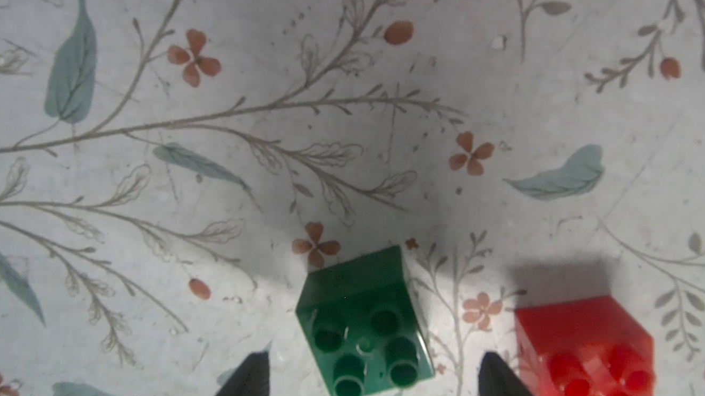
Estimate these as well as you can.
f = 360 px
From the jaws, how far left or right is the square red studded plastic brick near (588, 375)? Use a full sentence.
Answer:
Centering the tool tip on the square red studded plastic brick near (588, 375) calls for a sideways translation of 6.0 cm right.
